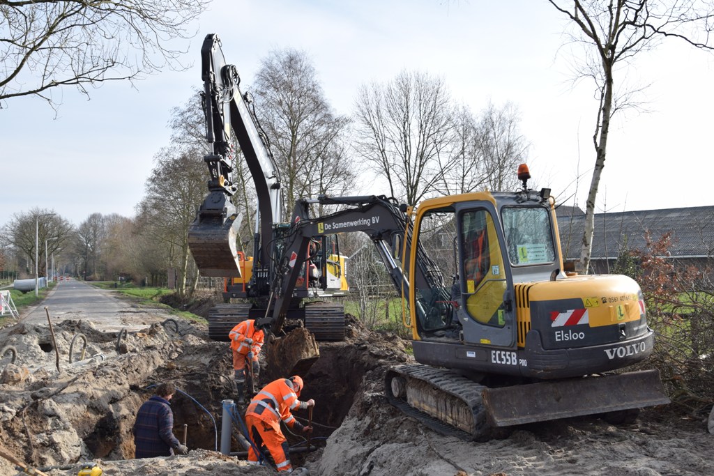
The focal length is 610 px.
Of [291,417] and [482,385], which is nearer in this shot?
[482,385]

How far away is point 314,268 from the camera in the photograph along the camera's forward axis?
45.5 feet

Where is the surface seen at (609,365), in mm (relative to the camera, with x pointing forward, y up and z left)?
(5895, -1243, -2455)

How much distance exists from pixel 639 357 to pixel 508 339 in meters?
1.35

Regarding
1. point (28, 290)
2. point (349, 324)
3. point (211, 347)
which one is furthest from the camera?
point (28, 290)

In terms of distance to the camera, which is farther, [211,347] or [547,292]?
[211,347]

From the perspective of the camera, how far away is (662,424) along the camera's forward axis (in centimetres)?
670

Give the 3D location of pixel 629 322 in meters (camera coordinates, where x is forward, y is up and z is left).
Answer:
(6.05, -0.84, -2.72)

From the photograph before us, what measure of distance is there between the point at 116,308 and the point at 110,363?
1997 cm

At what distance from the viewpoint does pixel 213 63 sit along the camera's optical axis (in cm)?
1145

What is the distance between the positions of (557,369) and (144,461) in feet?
16.2

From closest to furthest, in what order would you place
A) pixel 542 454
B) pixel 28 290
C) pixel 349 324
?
pixel 542 454
pixel 349 324
pixel 28 290

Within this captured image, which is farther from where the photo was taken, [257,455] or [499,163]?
[499,163]

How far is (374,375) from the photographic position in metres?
9.95

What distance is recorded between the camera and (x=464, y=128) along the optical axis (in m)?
24.9

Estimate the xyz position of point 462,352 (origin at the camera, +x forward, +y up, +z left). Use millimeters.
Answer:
(6586, -1244, -1150)

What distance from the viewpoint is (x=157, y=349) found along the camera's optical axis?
1300cm

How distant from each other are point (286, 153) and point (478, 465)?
22.3 m

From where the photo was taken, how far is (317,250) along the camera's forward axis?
13.5 meters

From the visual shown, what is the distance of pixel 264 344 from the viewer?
1268 cm

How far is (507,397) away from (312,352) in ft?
19.7

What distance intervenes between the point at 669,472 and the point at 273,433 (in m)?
4.59

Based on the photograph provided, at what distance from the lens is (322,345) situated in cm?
1331
